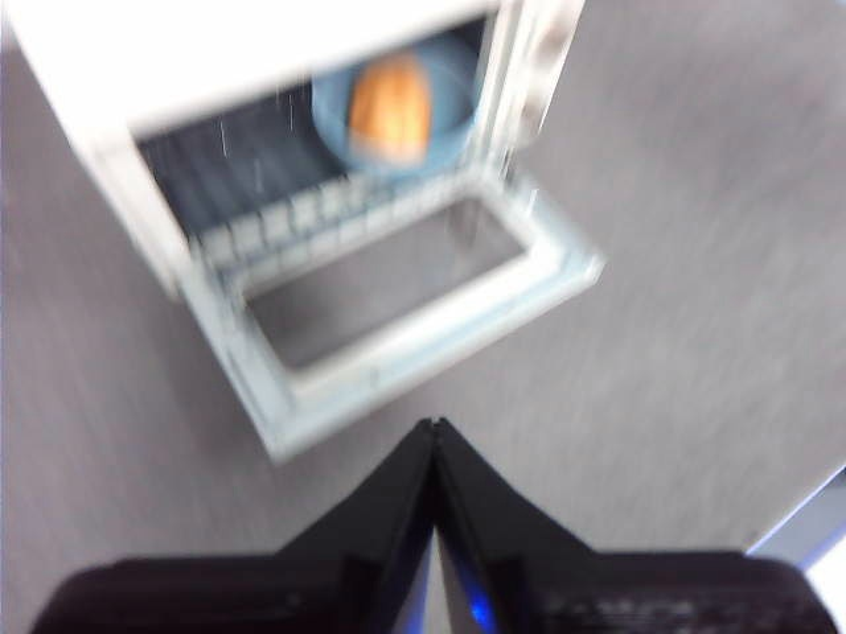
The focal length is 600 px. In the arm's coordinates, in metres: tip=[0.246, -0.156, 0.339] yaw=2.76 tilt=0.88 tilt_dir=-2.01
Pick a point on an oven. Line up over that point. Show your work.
Oven: at (266, 78)
Spot straight below the gripper: (403, 603)
Gap right in the picture ≈ -0.085 m
Gap up in the picture ≈ 0.246 m
Picture right, in the arm's axes = (cos(yaw), sin(yaw)) = (cos(2.76), sin(2.76)) = (-0.928, 0.372)
Picture up, in the arm's axes = (-sin(yaw), cos(yaw)) = (-0.372, -0.928)
Move = gap right × picture right + gap up × picture up = -0.085 × (-0.928, 0.372) + 0.246 × (-0.372, -0.928) = (-0.013, -0.260) m
New position = tip + move = (0.246, -0.156) + (-0.013, -0.260) = (0.233, -0.416) m
Length of the move = √((-0.013)² + (-0.260)²) = 0.260 m
Lined up before the move (within 0.02 m)? 0.260 ≥ 0.02, so no
